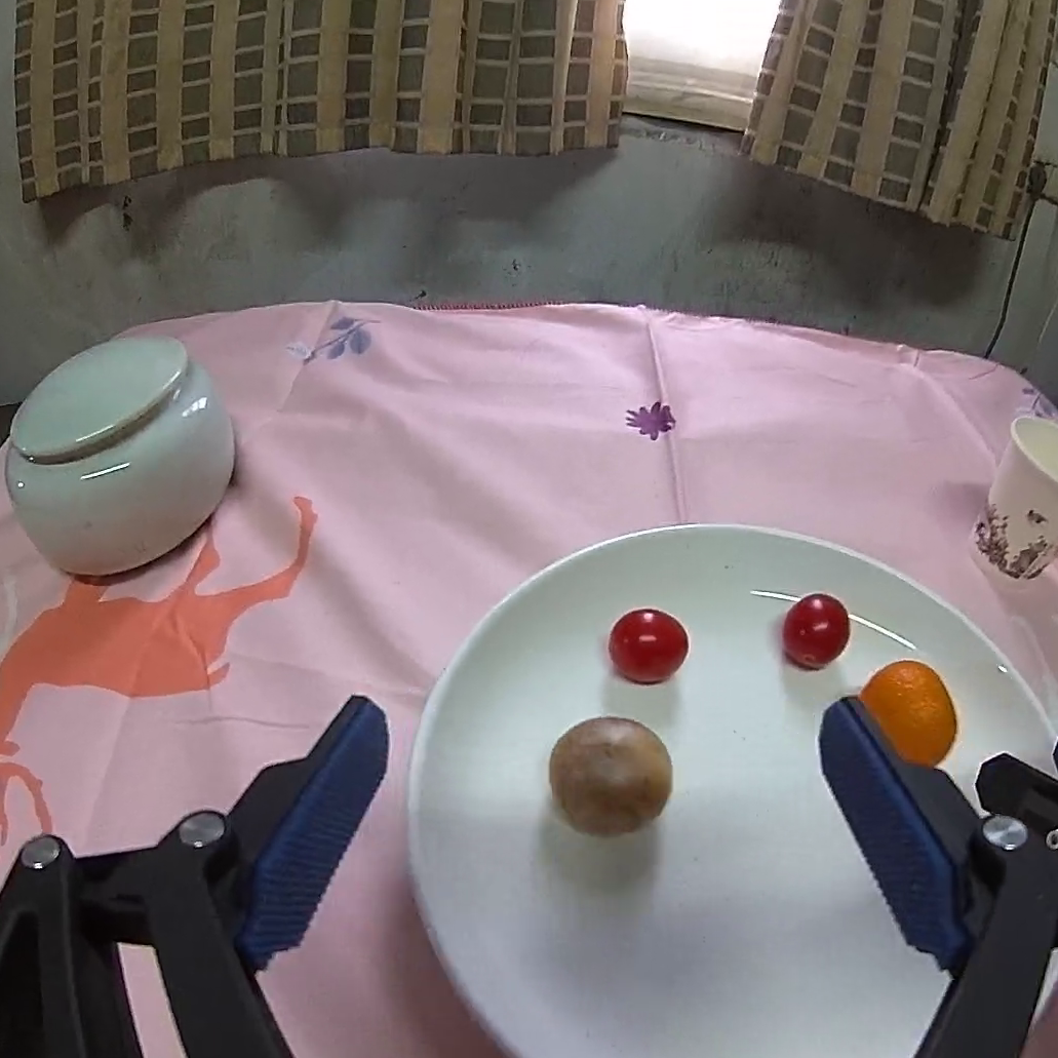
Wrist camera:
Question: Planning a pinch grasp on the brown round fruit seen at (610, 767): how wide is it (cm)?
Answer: about 4 centimeters

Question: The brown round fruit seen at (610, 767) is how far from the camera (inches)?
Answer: about 8 inches

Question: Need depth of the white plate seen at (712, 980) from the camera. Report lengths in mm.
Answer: about 165 millimeters

